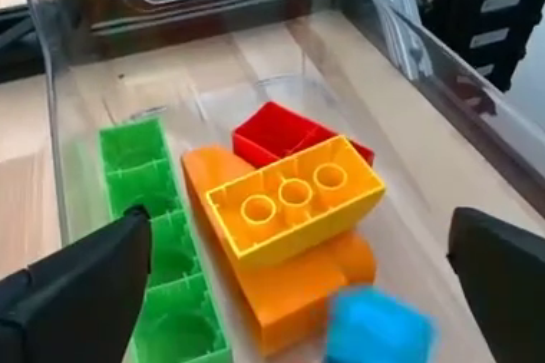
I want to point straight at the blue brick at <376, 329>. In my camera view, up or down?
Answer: down
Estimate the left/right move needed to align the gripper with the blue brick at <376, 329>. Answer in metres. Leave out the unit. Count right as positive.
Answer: 0.028
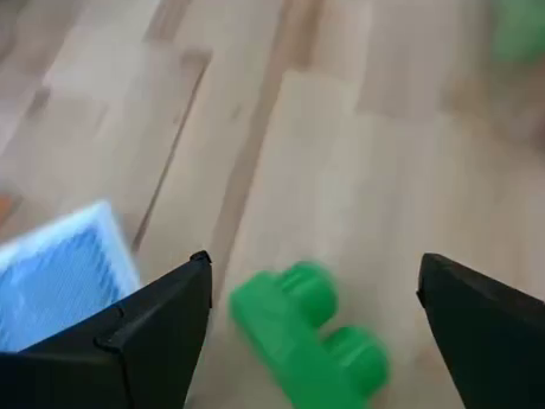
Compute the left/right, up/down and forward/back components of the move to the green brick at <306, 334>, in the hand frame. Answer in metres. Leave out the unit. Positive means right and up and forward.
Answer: (-0.003, -0.036, 0.017)
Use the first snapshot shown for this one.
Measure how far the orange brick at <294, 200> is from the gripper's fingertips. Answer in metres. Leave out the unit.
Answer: 0.073
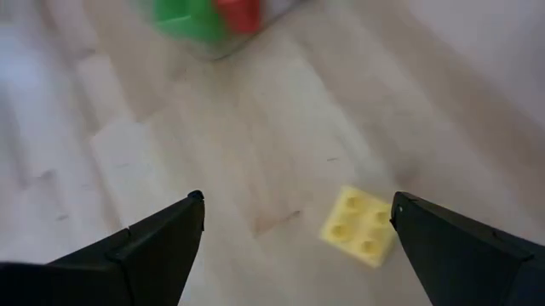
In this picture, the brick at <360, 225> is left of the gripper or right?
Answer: right
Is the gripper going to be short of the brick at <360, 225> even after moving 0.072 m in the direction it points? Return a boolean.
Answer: false
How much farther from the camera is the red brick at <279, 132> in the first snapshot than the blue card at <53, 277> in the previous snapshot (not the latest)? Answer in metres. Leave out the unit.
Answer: 0.072
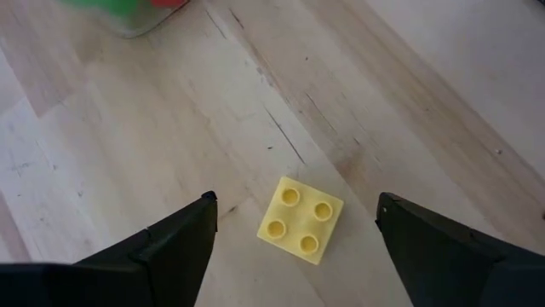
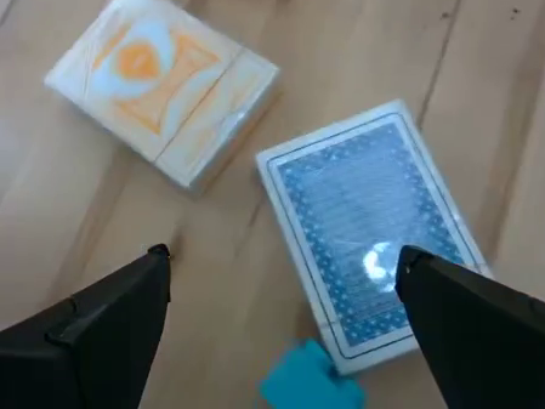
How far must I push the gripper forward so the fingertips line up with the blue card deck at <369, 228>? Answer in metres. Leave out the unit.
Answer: 0.039
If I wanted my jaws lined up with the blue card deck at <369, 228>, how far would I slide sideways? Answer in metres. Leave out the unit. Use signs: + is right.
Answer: 0.035
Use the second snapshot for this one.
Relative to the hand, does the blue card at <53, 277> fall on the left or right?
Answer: left
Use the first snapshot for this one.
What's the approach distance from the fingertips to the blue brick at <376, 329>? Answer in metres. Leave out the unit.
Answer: 0.029
